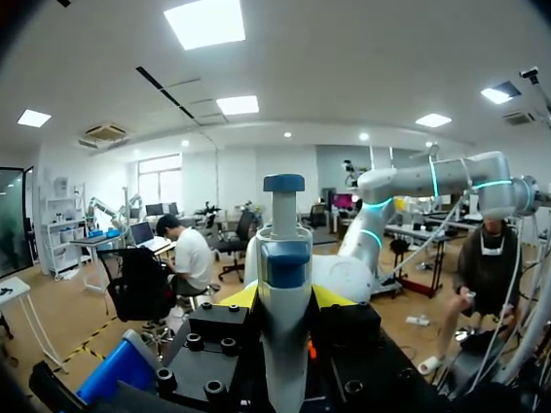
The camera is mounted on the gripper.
- depth of the spot at <160, 313>: 1.1 meters
- the spot at <337, 189> observed depth: 5.4 meters
- depth at the spot at <418, 333>: 1.2 meters
- the spot at <173, 108> depth estimate: 2.7 meters
- the spot at <418, 333> to the spot at <173, 108> dist: 4.1 meters
- the spot at <403, 273> distance from lens: 2.5 meters
- the spot at <196, 192> depth (from camera): 5.1 meters
- the spot at <335, 129> camera distance: 4.0 meters
